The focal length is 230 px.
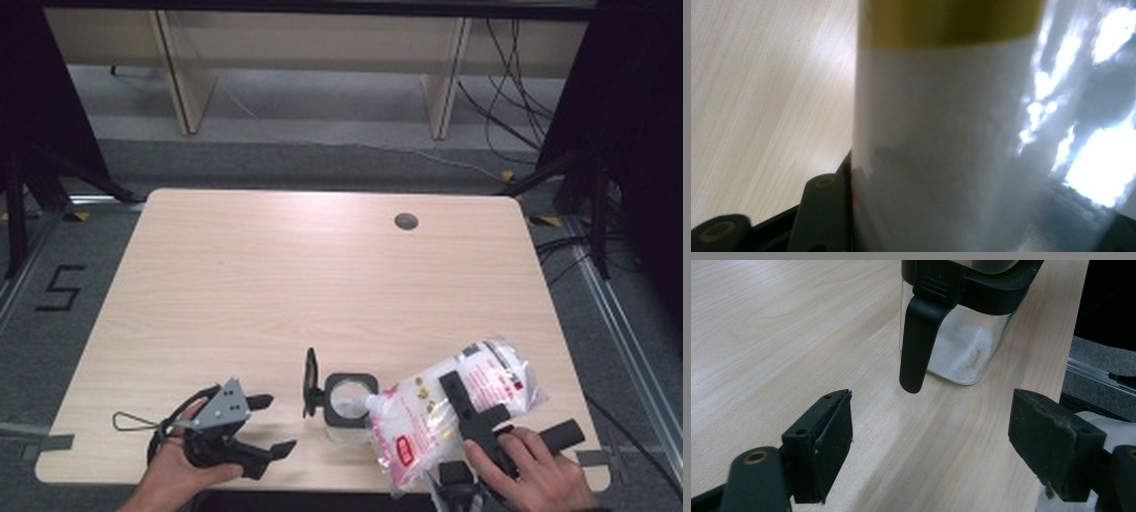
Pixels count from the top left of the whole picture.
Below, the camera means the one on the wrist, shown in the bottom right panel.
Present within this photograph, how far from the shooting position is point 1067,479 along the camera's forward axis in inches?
2.69

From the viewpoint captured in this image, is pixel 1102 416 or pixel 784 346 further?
pixel 1102 416

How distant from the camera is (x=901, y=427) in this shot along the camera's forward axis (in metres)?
0.154

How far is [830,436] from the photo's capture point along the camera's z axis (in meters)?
0.073

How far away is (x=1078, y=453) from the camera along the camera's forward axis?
6.5cm

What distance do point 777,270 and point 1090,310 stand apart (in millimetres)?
1078

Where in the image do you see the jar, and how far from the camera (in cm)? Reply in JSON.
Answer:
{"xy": [964, 350], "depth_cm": 15.2}

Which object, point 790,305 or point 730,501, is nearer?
point 730,501

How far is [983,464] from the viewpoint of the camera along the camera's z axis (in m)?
0.142

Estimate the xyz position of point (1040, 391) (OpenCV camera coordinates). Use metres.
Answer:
(0.102, 0.005, 0.182)

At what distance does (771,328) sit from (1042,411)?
22.0cm

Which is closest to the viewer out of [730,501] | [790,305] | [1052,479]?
[730,501]

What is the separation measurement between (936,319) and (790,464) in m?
0.087

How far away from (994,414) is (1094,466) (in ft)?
0.331

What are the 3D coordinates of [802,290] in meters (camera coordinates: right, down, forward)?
(-0.119, -0.102, 0.242)

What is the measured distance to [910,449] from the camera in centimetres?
14.5

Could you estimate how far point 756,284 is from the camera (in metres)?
0.243

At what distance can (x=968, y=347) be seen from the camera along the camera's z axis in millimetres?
150
